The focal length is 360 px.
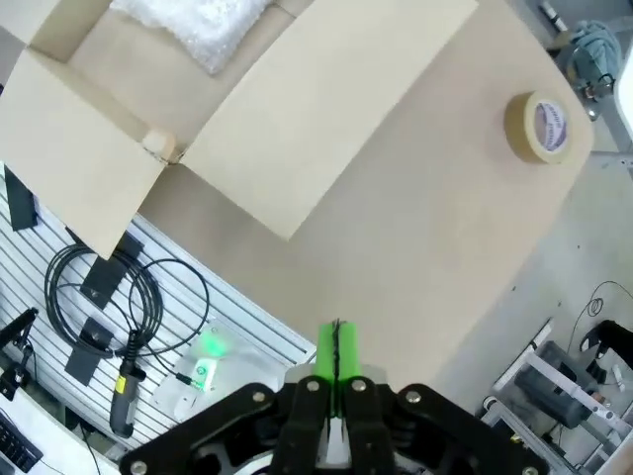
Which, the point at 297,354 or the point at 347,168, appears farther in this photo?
the point at 297,354

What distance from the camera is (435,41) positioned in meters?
0.301

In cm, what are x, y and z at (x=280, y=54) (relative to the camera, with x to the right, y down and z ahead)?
(-3.5, -18.0, 29.6)

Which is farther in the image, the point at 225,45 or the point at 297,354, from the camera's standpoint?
the point at 297,354

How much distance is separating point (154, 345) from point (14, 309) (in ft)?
1.101

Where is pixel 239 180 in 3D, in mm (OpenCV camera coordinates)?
(-71, -61, 315)

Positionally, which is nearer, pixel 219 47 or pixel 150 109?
pixel 219 47

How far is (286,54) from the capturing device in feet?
0.971

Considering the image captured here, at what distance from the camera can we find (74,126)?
27.5 centimetres

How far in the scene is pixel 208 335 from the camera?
0.594m

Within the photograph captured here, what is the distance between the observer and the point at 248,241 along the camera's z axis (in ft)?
1.417

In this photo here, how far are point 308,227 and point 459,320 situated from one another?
27.4 centimetres

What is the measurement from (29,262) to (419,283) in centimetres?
69.9

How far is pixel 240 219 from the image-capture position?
1.392 feet

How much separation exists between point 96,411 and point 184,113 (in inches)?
25.00

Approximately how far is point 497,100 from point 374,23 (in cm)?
25.4

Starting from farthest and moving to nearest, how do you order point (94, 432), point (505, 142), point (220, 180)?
point (94, 432)
point (505, 142)
point (220, 180)

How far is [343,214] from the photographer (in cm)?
44.2

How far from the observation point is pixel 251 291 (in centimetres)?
44.5

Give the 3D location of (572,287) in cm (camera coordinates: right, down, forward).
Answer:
(147.1, 23.0, 165.9)

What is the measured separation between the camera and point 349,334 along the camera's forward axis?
127 mm

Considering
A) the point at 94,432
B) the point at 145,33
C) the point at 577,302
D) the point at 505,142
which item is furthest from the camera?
the point at 577,302

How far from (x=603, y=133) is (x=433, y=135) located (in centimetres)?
187.2
